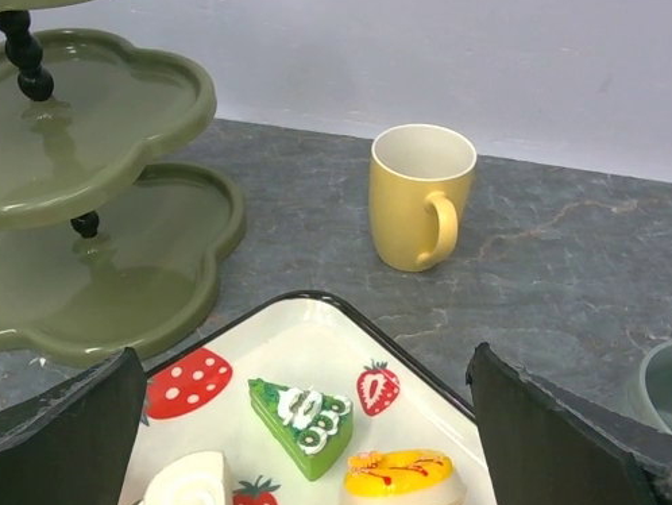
Relative position in the image: is the green slice right or left of the olive-green stand at (73, 277)? Answer: Right
If the camera-carrying gripper advances 4 cm, do the fingertips stop short of the point even with the green slice? Answer: Yes
The green slice doesn't move. Which direction in the frame, up or down, does the olive-green stand at (73, 277) have to travel to reach it? Answer: Down
